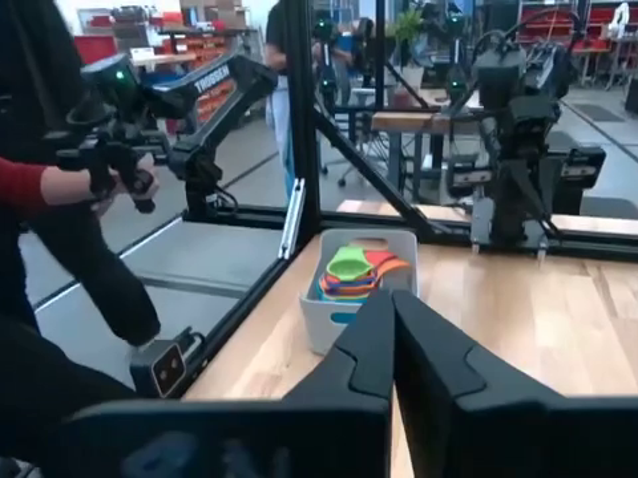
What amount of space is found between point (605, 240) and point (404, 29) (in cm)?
200.7

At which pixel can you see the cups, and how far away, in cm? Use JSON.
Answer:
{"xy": [356, 271], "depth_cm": 52.7}

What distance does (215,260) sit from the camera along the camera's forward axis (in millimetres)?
2304

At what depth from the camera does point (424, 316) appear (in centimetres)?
8.7

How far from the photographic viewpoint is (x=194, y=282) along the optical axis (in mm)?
2134

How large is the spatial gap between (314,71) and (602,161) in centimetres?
45.3

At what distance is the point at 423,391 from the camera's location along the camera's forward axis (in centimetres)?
7.9

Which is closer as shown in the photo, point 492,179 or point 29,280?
point 492,179

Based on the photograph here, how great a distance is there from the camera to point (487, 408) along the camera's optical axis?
54 mm

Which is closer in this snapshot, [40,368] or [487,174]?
[487,174]

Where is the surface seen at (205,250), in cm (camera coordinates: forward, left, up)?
(242.9, 62.2, -6.2)

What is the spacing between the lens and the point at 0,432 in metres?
0.70

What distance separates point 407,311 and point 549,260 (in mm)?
671

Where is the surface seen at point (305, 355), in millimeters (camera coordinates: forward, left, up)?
(508, 15, -137)

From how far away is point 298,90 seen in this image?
27.75 inches

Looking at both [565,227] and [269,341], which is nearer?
[269,341]

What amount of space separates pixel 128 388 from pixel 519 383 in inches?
33.89

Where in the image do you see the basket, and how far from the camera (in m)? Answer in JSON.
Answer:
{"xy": [331, 319], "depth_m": 0.473}

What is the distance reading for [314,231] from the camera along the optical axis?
0.81m
